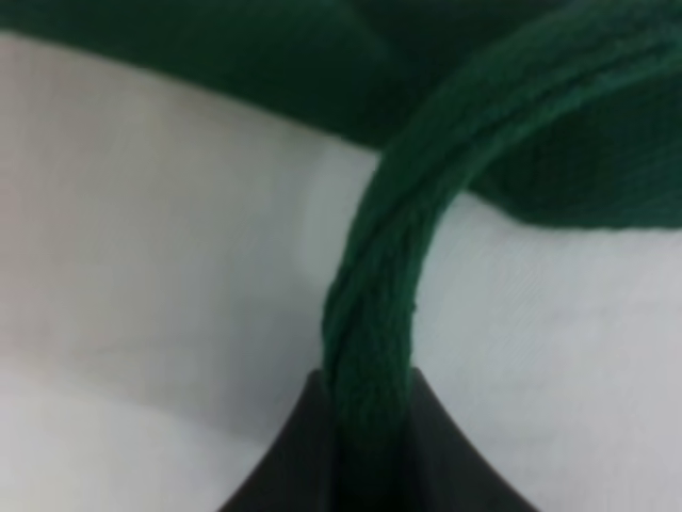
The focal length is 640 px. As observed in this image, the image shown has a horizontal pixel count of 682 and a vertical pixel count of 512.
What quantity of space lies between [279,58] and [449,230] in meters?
0.05

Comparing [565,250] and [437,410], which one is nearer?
[437,410]

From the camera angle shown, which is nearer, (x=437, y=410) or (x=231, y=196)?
(x=437, y=410)

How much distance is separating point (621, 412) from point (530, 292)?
0.123 feet

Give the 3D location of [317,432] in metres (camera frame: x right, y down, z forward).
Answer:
(-0.004, 0.026, 0.096)

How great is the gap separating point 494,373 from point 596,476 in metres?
0.04

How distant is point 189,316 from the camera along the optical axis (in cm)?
14.2

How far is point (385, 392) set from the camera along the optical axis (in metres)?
0.10

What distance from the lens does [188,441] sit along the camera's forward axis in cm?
15.2

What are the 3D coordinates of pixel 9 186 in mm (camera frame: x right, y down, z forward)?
(-69, -15, 133)

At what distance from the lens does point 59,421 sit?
15.1cm

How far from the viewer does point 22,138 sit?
0.13 meters

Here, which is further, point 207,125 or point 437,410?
point 207,125

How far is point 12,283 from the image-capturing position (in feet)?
0.46

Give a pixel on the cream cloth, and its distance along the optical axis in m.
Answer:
(161, 234), 0.137 m

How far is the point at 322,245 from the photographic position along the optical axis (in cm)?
13.8

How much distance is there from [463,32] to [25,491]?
0.14 metres

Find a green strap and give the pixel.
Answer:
(395, 277)

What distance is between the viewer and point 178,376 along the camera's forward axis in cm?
14.7
